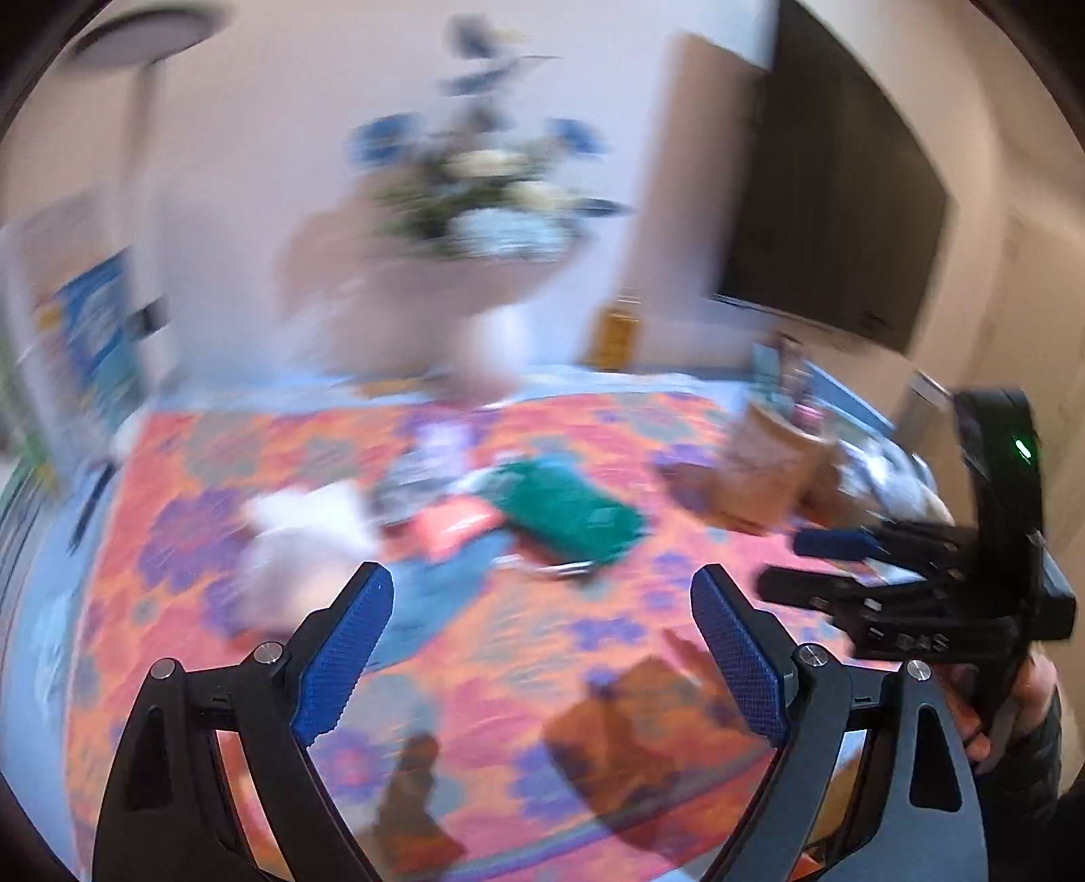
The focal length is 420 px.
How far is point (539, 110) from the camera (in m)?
0.366
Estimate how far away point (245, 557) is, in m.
0.254
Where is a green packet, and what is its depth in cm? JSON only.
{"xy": [540, 497], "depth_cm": 32.9}
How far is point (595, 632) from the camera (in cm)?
27.0
